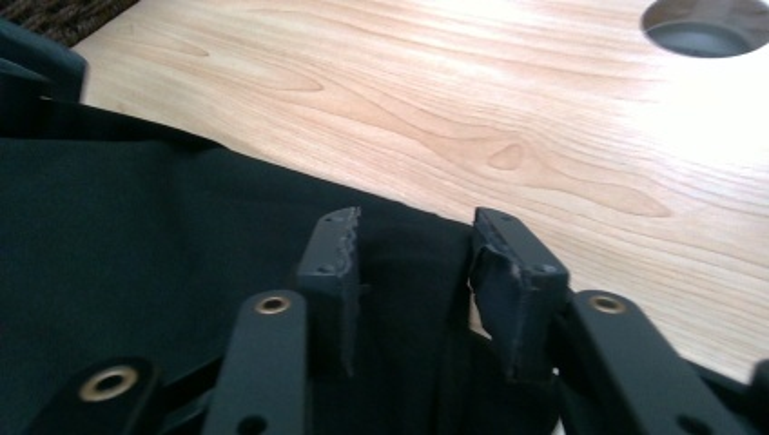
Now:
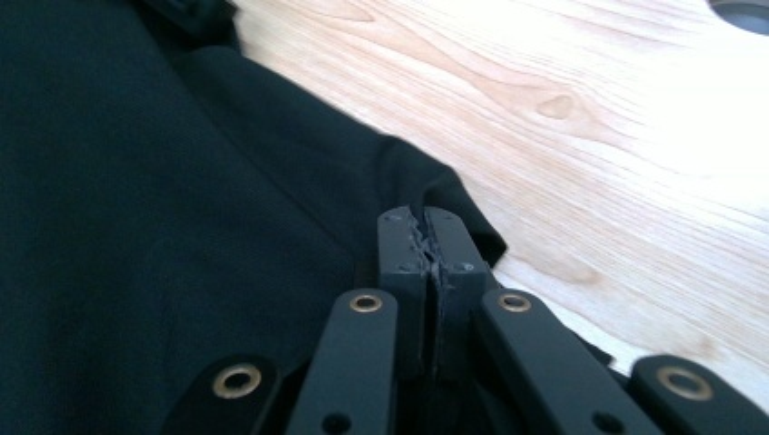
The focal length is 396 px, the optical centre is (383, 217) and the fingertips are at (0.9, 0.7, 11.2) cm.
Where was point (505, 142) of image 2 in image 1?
[459, 201]
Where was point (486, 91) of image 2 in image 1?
[437, 149]
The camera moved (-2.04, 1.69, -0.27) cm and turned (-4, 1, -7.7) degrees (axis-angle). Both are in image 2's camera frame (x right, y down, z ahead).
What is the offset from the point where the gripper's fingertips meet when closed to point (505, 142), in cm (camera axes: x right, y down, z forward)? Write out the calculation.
Same point in image 1: (459, 201)
Lens distortion: small
With the camera's turn undone = (459, 201) rotated by (4, -1, 7.7) degrees = (456, 183)
Shift in x = 456 - 505 = -49 px
Pixels from centre = 456 - 383 = 73 px
Depth = (focal length × move right - pixels from centre × move ahead) / shift = (396 × (-2.04) - 73 × (-0.27)) / (-49) = (-807.84 - (-19.71)) / (-49) = -788.13 / (-49) = 16.1 cm
Right of the camera = (x - centre x) × depth / focal length = (505 - 383) × 16.1 / 396 = 5.0 cm
Down from the camera = (y - centre y) × depth / focal length = (142 - 217) × 16.1 / 396 = -3.0 cm
From the fingertips = (right, down, depth) - fingertips = (5.0, -3.0, 16.1) - (0.9, 0.7, 11.2) = (4.1, -3.7, 4.9) cm
Is that point where the fingertips would close? no
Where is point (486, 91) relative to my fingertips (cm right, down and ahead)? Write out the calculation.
Same point in image 1: (437, 149)
Lens distortion: small
With the camera's turn undone = (437, 149) rotated by (4, -1, 7.7) degrees = (441, 128)
Shift in x = 441 - 486 = -45 px
Pixels from centre = 441 - 383 = 58 px
Depth = (focal length × move right - pixels from centre × move ahead) / shift = (396 × (-2.04) - 58 × (-0.27)) / (-45) = (-807.84 - (-15.66)) / (-45) = -792.18 / (-45) = 17.6 cm
Right of the camera = (x - centre x) × depth / focal length = (486 - 383) × 17.6 / 396 = 4.6 cm
Down from the camera = (y - centre y) × depth / focal length = (91 - 217) × 17.6 / 396 = -5.6 cm
From the fingertips = (right, down, depth) - fingertips = (4.6, -5.6, 17.6) - (0.9, 0.7, 11.2) = (3.7, -6.3, 6.4) cm
Is that point where the fingertips would close? no
